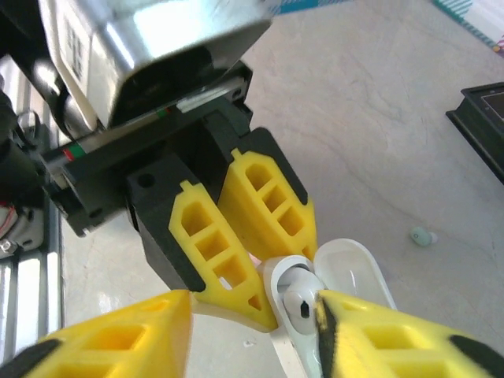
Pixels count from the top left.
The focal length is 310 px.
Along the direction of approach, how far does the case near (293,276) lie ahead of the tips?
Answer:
22 millimeters
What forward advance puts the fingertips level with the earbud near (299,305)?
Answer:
11 millimeters
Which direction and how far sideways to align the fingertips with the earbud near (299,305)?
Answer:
Right: 16 millimeters
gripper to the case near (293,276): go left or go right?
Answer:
Right
